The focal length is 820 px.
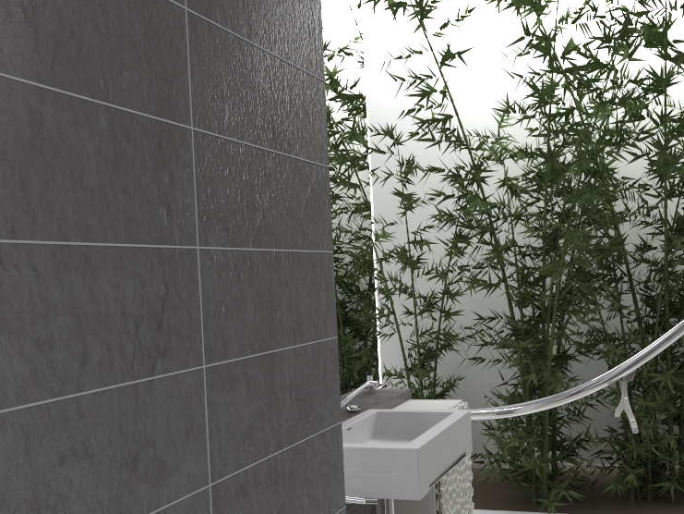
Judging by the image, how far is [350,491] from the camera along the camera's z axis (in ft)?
7.80

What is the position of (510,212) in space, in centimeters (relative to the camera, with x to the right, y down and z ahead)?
(118, -31, 568)

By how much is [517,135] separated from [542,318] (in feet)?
5.13

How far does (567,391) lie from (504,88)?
10.5 feet

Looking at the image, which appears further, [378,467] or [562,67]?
[562,67]

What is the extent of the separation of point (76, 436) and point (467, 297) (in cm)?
581

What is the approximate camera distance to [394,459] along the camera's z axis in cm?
233

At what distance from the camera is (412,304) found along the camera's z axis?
21.6 ft

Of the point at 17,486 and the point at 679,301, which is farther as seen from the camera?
the point at 679,301

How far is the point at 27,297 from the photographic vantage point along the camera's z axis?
0.69 metres

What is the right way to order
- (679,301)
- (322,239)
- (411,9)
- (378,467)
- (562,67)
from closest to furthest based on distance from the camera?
(322,239), (378,467), (679,301), (562,67), (411,9)

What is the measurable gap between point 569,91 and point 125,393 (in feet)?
19.1

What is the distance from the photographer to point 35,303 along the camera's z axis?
694mm

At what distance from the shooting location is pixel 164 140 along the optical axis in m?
0.88

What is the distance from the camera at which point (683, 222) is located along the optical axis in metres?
5.29

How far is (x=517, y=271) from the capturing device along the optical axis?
5428 millimetres

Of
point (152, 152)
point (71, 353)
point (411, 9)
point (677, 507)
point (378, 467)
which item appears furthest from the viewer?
point (411, 9)

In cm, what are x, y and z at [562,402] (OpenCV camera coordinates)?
(103, 68, 377)

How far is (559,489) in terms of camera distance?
495 centimetres

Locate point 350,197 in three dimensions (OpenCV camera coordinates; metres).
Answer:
(0.04, -0.24, 3.33)

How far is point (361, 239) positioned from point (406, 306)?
3.24 metres

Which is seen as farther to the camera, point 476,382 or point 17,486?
point 476,382

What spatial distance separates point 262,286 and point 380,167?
569cm
